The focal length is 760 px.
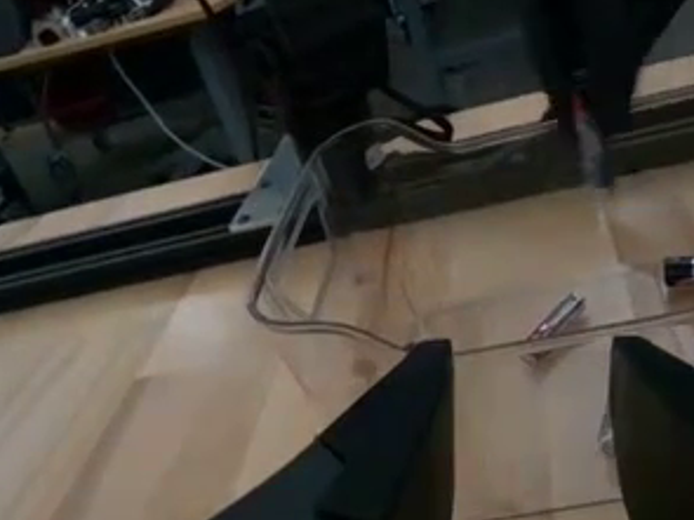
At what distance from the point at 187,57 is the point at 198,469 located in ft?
8.636

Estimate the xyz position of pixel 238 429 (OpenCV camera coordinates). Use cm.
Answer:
(-5.0, 8.1, 37.9)

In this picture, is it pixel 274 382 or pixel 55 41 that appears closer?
pixel 274 382

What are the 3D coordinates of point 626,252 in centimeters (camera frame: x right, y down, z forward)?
(14.9, -0.4, 39.0)

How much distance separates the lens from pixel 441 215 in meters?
0.495

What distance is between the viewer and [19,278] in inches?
23.55

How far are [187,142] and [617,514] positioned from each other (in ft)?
9.579

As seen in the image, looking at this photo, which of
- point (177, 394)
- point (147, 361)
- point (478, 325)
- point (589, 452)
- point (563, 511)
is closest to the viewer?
point (589, 452)

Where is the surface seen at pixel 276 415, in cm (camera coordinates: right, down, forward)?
(-3.2, 7.5, 37.7)

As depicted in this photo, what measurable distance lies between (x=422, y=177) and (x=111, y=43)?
2122 millimetres

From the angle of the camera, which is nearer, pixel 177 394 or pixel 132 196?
pixel 177 394

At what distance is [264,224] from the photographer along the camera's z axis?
1.721 feet

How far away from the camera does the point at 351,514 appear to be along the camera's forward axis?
6.1cm

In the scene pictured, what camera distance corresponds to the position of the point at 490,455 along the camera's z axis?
0.835ft

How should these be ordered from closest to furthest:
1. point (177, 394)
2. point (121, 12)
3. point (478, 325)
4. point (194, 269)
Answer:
point (478, 325), point (177, 394), point (194, 269), point (121, 12)

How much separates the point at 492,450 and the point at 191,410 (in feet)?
0.655

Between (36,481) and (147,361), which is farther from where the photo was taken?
(147,361)

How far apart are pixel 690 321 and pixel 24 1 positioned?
2821 millimetres

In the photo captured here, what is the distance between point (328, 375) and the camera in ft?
0.821

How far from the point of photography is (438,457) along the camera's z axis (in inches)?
3.25

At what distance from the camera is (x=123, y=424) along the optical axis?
41.6 cm

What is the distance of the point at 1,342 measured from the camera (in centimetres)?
55.8

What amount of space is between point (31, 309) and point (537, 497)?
17.23 inches
